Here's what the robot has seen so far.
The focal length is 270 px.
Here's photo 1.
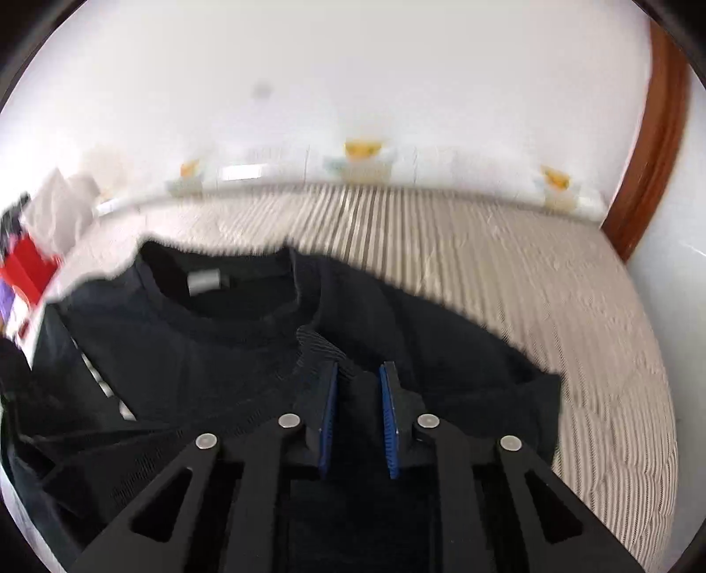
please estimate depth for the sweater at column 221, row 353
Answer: Around 15.9cm.
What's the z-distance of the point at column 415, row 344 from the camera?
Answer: The depth is 15.7cm.
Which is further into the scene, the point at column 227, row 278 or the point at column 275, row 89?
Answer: The point at column 275, row 89.
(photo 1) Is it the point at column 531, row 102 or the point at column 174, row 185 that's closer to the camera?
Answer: The point at column 531, row 102 is closest.
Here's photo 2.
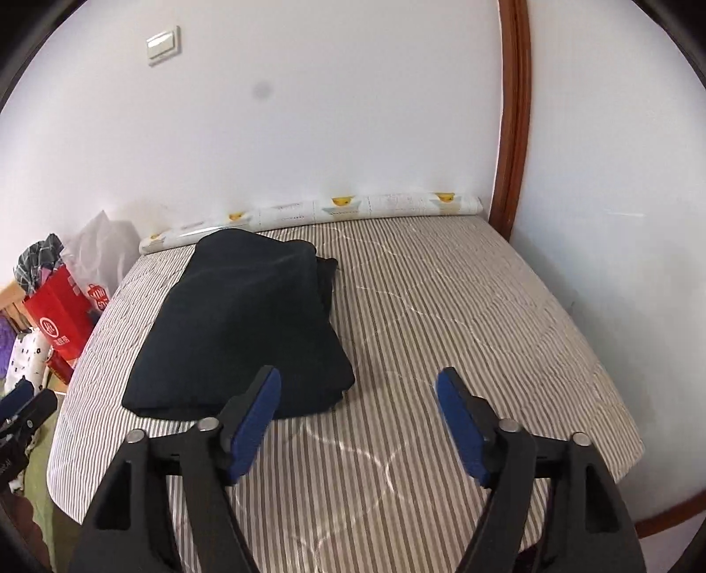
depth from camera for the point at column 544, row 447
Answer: 6.1cm or so.
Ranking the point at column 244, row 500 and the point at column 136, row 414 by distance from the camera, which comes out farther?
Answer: Looks like the point at column 136, row 414.
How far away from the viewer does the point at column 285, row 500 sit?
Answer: 19.7cm from the camera.
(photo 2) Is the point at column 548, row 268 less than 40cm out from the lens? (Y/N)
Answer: N.
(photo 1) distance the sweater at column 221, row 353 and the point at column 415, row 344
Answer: Straight line: 12.3cm.
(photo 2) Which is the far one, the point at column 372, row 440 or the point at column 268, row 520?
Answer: I'd go with the point at column 372, row 440.
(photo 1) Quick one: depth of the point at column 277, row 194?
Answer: Approximately 30.0cm.
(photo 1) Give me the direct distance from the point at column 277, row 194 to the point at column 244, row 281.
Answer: roughly 15.3cm
